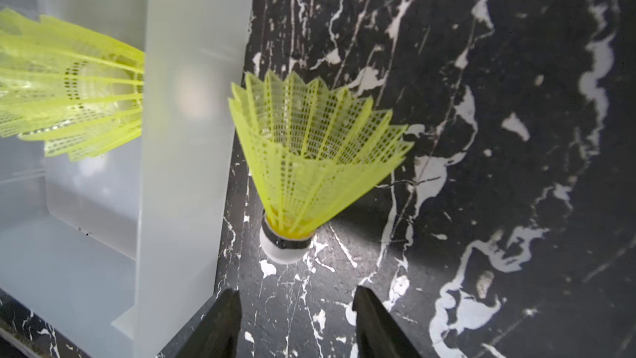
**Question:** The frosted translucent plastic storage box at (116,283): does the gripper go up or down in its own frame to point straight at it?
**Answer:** down

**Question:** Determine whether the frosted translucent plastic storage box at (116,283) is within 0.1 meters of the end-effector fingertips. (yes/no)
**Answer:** No.

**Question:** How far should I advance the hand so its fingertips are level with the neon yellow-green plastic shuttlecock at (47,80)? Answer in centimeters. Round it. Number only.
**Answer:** 5

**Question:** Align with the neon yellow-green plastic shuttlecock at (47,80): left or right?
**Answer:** left

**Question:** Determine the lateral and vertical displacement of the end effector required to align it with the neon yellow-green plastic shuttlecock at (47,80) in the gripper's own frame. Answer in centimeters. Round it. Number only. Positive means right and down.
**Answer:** -11, -7

